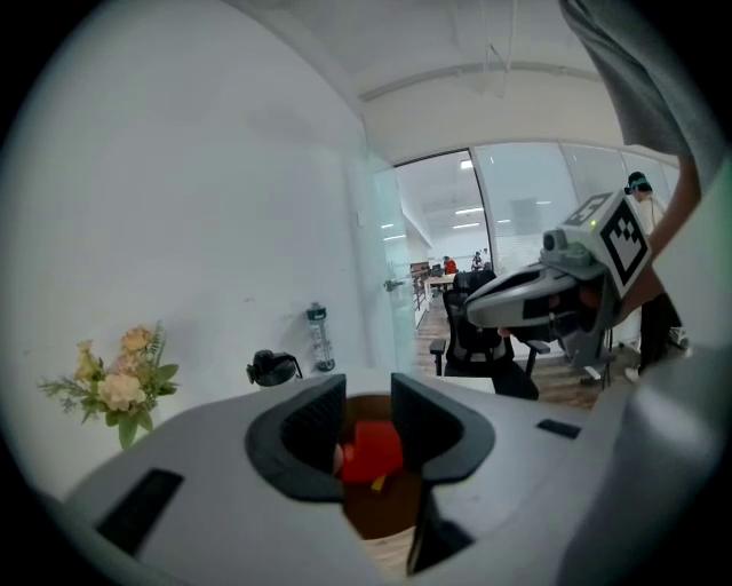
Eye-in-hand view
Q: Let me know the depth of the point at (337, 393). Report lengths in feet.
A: 0.3 ft
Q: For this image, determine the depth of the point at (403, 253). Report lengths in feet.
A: 5.4 ft
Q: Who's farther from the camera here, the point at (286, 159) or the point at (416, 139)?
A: the point at (416, 139)
